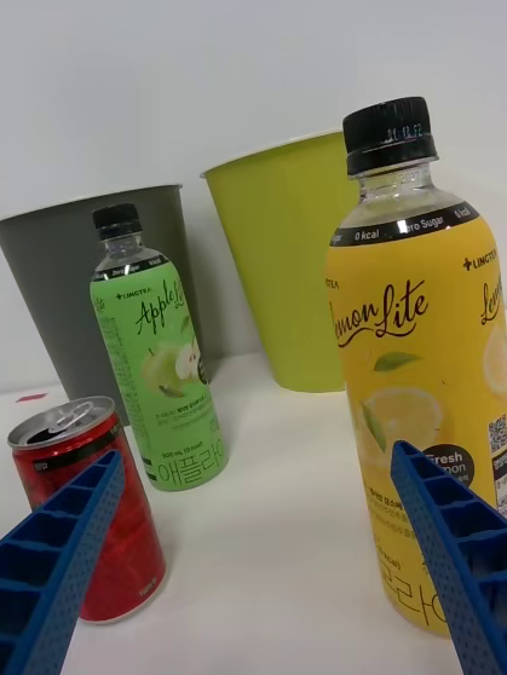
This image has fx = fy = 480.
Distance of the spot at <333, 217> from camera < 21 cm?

No

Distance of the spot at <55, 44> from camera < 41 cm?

No

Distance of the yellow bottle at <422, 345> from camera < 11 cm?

No

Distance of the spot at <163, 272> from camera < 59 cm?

Yes

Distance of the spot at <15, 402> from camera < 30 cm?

No

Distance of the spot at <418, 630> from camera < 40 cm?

Yes

